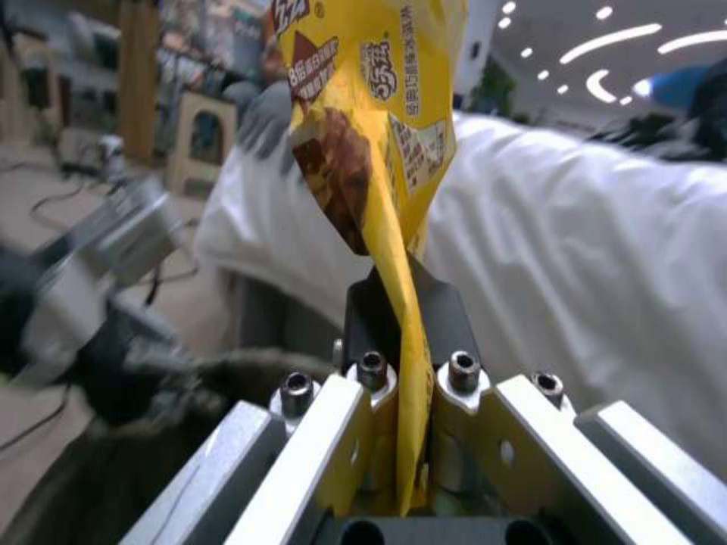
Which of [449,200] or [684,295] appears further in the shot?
[449,200]

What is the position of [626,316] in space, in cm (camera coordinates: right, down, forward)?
(28.8, 3.3, 39.9)

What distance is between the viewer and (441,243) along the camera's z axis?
538 mm

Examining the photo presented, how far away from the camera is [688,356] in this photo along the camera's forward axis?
36.6 centimetres

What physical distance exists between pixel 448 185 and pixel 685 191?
26.0cm

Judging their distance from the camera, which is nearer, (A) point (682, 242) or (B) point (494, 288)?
(A) point (682, 242)

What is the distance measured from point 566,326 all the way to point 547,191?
0.413 feet

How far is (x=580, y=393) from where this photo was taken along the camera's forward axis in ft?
1.468

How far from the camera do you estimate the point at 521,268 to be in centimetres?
46.7

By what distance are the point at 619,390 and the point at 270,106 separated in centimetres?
73.4

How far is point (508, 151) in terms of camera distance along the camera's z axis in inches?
18.87

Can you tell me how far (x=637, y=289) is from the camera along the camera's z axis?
0.391m

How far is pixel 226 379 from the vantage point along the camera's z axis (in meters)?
0.249

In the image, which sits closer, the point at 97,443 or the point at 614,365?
the point at 97,443

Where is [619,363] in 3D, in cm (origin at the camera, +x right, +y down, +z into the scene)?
(28.6, 7.5, 40.9)

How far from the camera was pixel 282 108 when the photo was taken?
2.623 ft

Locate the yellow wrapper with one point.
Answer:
(379, 151)

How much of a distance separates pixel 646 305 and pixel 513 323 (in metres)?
0.147
